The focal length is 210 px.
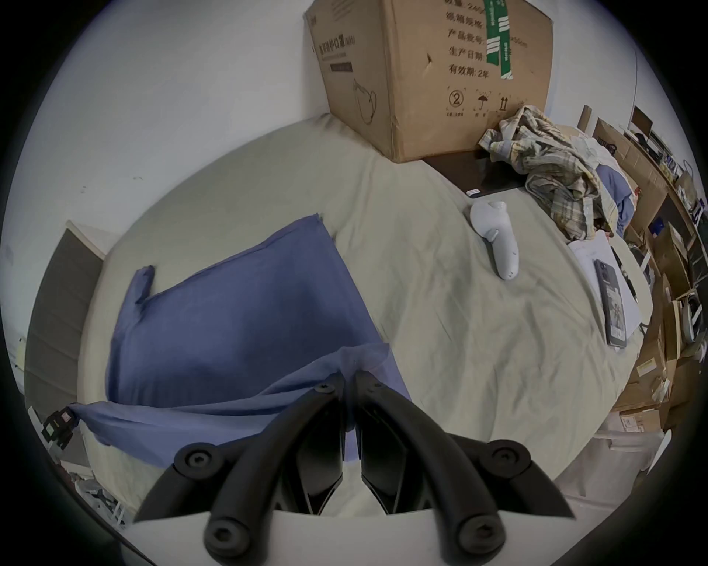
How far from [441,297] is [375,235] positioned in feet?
0.42

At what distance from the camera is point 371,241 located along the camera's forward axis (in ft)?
0.97

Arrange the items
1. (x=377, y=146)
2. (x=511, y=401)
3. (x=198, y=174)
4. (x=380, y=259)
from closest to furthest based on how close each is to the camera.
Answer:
(x=511, y=401)
(x=380, y=259)
(x=377, y=146)
(x=198, y=174)

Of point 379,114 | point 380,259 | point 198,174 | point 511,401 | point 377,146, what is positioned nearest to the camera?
point 511,401

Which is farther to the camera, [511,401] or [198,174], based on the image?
[198,174]

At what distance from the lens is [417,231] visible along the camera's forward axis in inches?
11.52

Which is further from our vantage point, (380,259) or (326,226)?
(326,226)

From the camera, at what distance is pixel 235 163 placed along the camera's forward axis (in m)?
0.57

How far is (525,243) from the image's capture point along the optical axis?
25.6 centimetres

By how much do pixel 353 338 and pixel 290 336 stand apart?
0.08 metres

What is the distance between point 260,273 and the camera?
0.971 ft

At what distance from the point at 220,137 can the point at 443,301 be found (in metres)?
0.99

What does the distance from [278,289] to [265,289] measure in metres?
0.02

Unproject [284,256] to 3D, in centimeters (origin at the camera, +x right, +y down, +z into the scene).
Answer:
(-10.6, -4.1, 30.3)

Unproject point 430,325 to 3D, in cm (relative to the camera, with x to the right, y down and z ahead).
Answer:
(8.6, 4.8, 22.5)

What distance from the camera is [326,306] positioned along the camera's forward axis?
254mm

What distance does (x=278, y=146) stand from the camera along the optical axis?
551mm

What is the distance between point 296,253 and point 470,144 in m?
0.48

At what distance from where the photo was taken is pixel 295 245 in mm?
308

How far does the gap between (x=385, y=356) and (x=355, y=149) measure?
0.48 meters

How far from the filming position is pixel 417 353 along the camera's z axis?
21.2cm

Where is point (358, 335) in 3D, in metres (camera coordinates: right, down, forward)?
(0.005, 0.058, 0.230)
